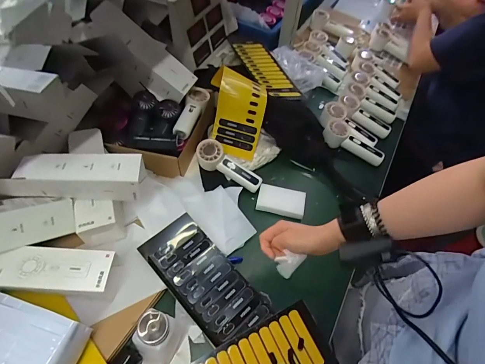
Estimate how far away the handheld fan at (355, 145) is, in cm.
75.4
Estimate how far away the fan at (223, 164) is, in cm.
68.5
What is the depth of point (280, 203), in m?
0.65
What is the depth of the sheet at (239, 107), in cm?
70.5
